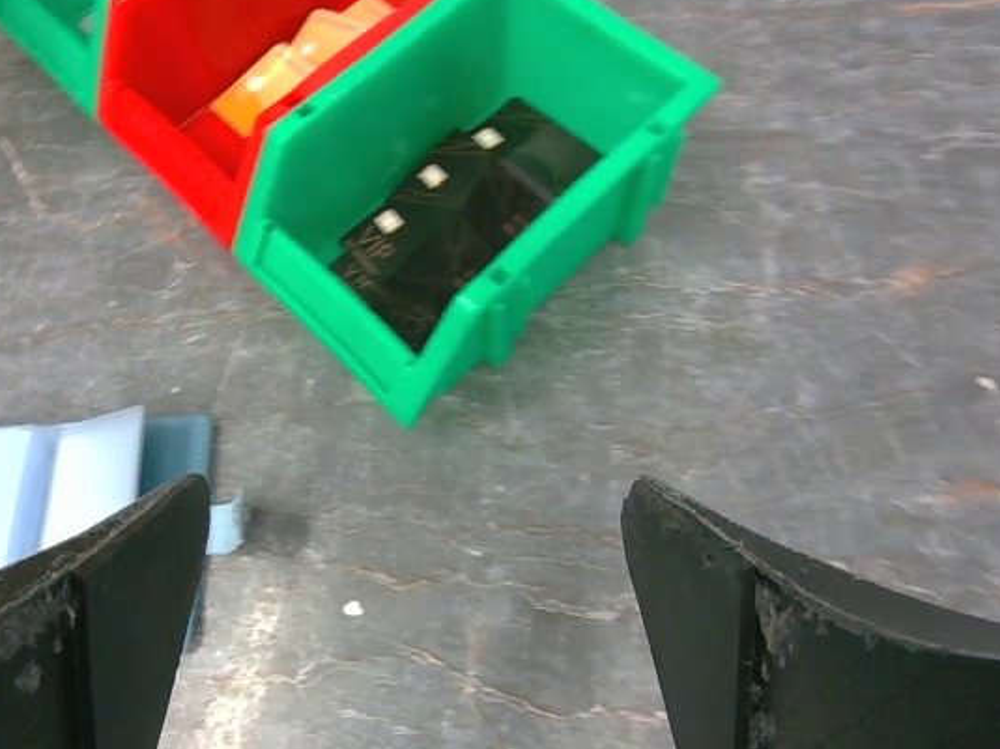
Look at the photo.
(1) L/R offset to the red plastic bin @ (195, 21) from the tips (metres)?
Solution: 0.110 m left or so.
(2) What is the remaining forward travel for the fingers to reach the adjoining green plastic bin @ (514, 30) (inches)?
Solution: Still 10.9 in.
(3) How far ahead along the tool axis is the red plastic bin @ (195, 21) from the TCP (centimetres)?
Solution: About 30.7 cm.
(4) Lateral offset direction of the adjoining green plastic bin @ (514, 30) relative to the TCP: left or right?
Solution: Right, judging by the image.
